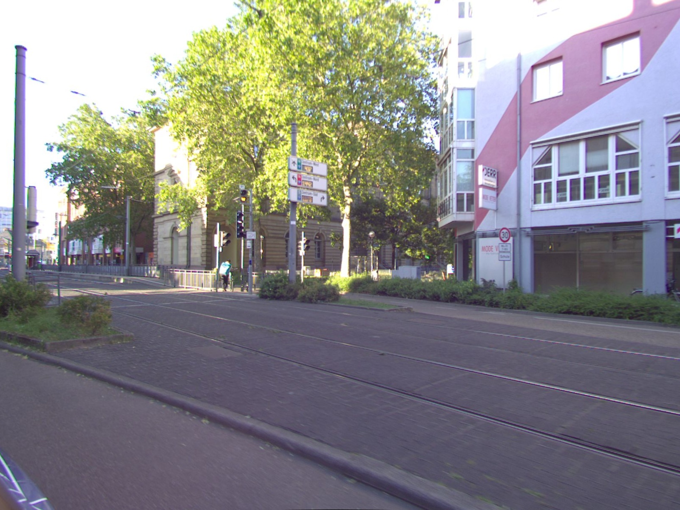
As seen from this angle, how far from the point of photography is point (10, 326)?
925 cm

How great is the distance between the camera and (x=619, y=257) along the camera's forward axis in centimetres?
1738

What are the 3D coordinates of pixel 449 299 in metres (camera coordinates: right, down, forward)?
(4.61, 1.81, 17.82)

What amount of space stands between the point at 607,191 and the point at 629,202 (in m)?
0.86

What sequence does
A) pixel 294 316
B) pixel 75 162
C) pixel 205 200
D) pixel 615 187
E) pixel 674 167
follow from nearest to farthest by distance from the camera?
1. pixel 294 316
2. pixel 674 167
3. pixel 615 187
4. pixel 205 200
5. pixel 75 162

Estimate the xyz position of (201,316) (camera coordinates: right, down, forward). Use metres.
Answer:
(-4.07, 1.75, 12.45)

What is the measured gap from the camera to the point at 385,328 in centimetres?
1025

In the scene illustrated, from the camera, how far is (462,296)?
17242mm

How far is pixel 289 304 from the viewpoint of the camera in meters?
15.3

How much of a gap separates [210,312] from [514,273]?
12.0 metres

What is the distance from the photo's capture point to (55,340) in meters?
7.44

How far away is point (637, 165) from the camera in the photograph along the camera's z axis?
1452cm

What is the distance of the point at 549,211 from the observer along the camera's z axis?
16632 millimetres

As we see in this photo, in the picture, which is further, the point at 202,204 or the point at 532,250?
the point at 202,204

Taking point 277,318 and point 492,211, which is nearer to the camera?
point 277,318

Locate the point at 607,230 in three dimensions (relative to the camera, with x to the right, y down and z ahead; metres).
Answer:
(11.13, -0.96, 17.66)

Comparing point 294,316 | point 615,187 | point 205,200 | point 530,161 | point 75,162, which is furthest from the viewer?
point 75,162

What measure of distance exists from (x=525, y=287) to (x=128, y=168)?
4450 centimetres

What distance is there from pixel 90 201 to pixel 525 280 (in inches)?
2183

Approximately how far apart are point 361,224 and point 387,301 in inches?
666

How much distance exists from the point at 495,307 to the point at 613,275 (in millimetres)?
6383

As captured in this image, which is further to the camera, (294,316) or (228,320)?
(294,316)

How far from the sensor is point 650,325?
1233 cm
